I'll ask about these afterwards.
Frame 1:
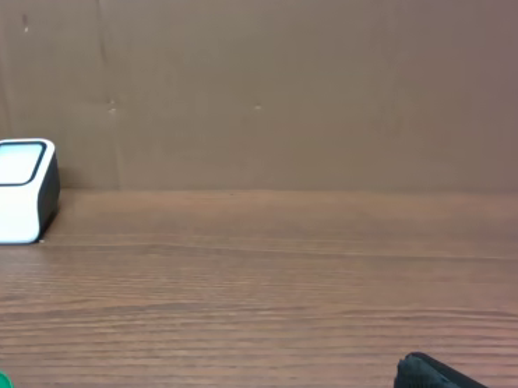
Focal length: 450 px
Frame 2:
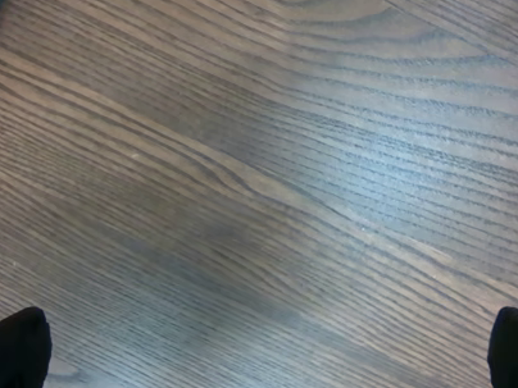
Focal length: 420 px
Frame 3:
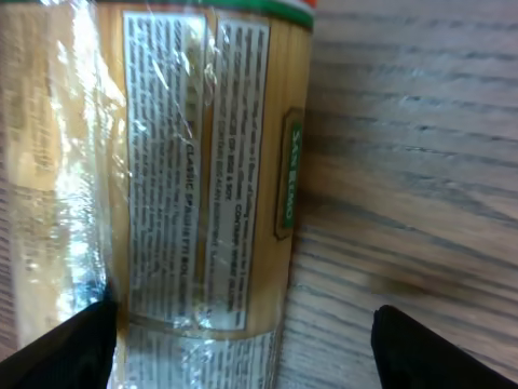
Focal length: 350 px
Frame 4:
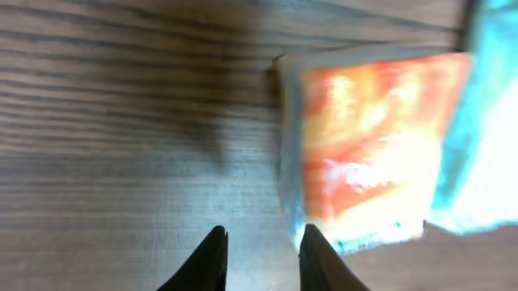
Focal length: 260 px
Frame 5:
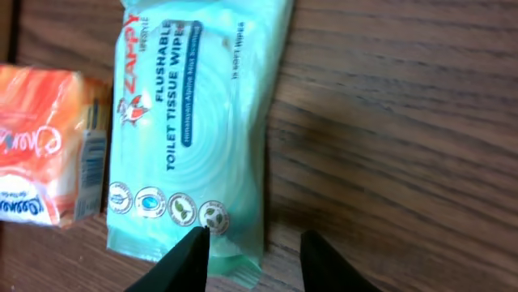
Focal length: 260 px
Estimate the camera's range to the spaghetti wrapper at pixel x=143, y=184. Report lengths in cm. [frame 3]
The spaghetti wrapper at pixel x=143, y=184 sits 7.6 centimetres from the camera.
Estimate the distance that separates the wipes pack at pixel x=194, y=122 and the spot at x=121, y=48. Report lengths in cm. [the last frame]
From the wipes pack at pixel x=194, y=122 to the spot at x=121, y=48 it is 4.6 centimetres.
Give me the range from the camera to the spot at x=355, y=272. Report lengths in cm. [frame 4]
The distance from the camera to the spot at x=355, y=272 is 15.1 centimetres.
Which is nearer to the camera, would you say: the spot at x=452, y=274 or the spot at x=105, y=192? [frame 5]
Comparing the spot at x=452, y=274 and the spot at x=105, y=192, the smaller distance from the camera belongs to the spot at x=452, y=274.
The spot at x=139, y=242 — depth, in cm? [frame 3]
The camera depth at the spot at x=139, y=242 is 8.0 centimetres.
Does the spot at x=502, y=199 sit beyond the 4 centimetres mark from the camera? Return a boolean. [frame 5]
true
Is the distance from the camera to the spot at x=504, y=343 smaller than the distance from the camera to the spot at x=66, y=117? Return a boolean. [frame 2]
true
